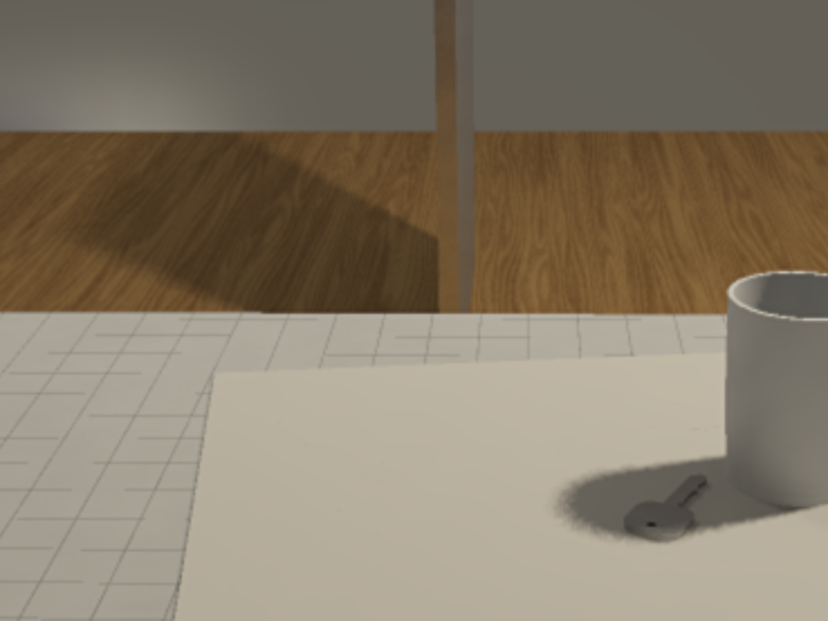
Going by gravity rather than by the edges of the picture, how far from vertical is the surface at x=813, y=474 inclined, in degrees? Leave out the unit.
4

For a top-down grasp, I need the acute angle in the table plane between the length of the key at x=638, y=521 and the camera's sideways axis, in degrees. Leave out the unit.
58

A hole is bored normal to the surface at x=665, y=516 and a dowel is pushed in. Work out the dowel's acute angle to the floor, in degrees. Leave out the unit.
90

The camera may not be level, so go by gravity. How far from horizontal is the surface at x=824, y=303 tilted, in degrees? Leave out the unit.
90

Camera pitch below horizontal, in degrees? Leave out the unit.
20

